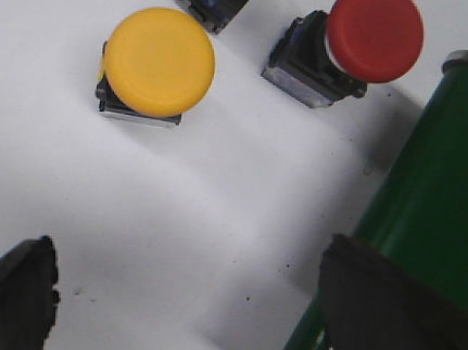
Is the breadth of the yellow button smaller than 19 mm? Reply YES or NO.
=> NO.
